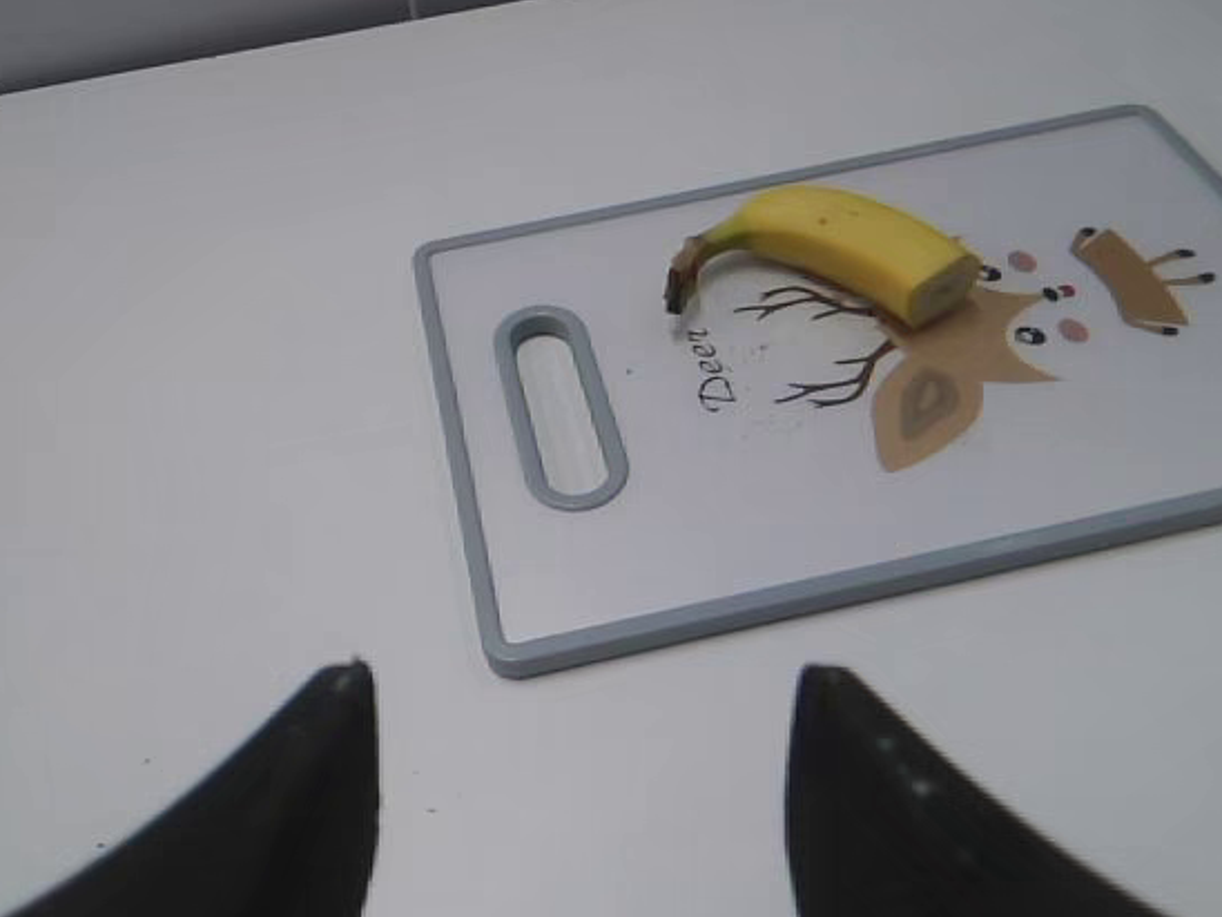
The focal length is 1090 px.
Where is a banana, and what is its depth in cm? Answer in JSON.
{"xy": [846, 237], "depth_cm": 45.1}
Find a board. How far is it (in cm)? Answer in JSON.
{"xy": [765, 489], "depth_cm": 40.9}
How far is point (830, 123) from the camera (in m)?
0.552
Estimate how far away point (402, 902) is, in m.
0.328
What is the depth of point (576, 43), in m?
0.621
